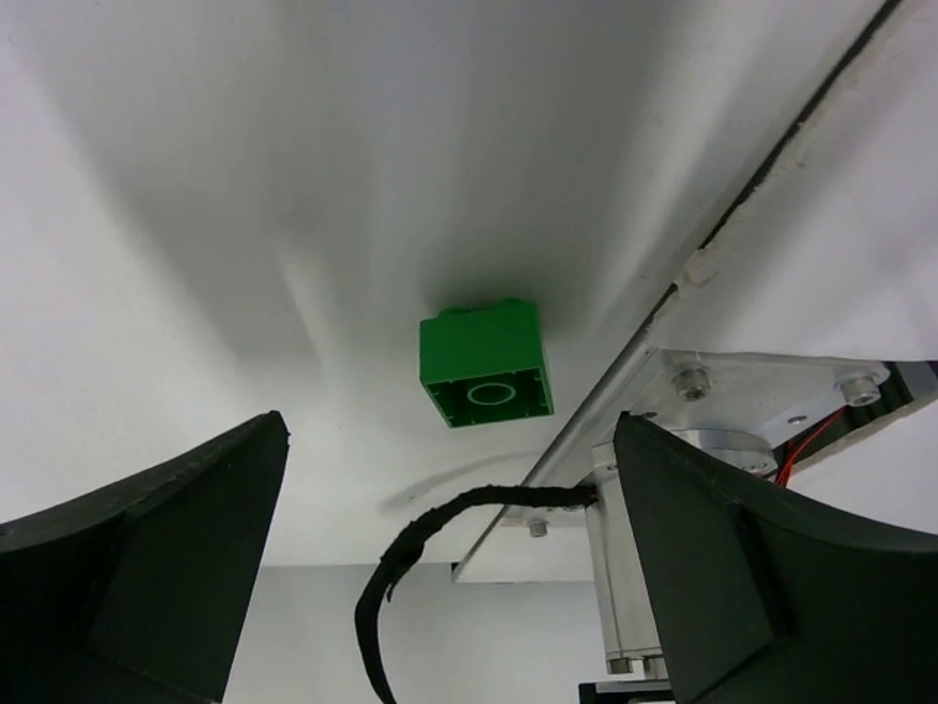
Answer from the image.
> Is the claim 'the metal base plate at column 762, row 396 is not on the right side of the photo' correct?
no
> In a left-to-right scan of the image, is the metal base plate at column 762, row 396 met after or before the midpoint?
after
